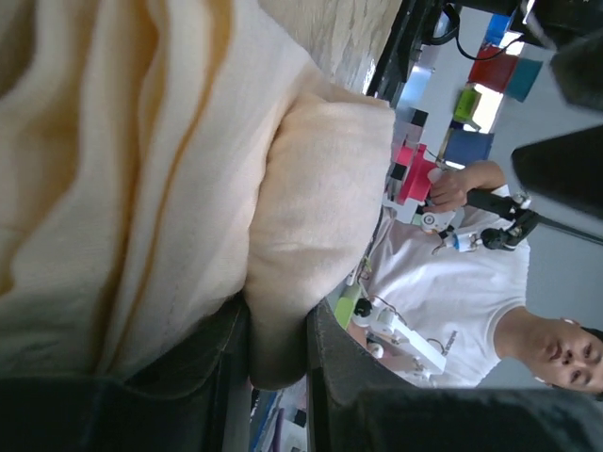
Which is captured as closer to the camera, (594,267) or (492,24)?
(492,24)

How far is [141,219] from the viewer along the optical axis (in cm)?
7.3

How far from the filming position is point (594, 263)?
262.2 cm

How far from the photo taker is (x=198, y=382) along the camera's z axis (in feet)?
0.224

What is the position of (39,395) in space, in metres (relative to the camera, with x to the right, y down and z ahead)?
(-0.021, 0.014, 0.032)

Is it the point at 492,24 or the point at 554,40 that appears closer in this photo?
the point at 554,40

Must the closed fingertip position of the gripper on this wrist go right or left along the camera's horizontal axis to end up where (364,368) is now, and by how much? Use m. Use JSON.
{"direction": "right", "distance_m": 0.019}

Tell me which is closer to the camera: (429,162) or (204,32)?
(204,32)

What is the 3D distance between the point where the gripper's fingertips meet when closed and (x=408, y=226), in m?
1.122

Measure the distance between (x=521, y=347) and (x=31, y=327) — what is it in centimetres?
128.2

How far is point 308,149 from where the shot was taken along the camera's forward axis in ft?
0.372

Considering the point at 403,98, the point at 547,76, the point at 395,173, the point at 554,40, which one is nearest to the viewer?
the point at 554,40

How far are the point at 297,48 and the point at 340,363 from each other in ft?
0.254

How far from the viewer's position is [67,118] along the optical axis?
2.20 inches

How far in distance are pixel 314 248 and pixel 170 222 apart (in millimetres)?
50

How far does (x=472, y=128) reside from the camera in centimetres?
248.0

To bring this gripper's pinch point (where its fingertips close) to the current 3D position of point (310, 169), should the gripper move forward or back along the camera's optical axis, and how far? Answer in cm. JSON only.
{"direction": "back", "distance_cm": 3.4}

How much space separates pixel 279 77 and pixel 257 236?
0.142 feet

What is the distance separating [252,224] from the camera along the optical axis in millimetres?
115

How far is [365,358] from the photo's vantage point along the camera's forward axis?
0.082 meters

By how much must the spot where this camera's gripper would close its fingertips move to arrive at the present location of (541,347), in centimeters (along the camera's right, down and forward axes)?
(65.5, 30.4, 94.0)

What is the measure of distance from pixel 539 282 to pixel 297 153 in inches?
118.24

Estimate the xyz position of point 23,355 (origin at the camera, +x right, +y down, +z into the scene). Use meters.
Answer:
(-0.043, 0.020, 0.062)

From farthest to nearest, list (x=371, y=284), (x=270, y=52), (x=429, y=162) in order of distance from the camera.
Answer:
(x=371, y=284) → (x=429, y=162) → (x=270, y=52)

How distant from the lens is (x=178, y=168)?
7.7 centimetres

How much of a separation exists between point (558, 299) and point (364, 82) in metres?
2.945

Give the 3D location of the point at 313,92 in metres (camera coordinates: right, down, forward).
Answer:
(0.003, -0.040, 0.121)
